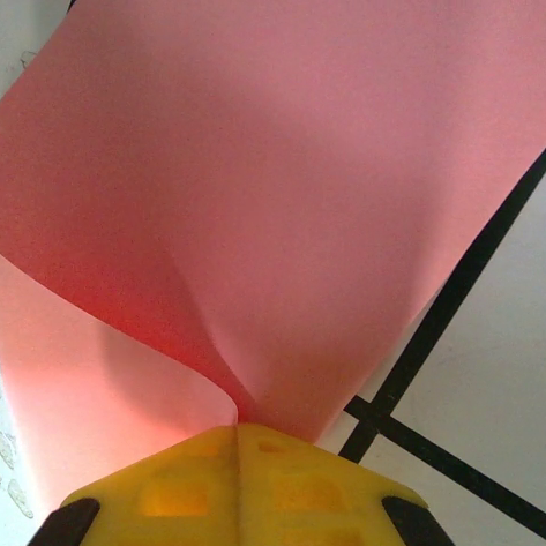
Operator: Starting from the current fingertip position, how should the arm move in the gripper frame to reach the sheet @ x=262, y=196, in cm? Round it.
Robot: 0 cm to the right, 5 cm up, 2 cm forward
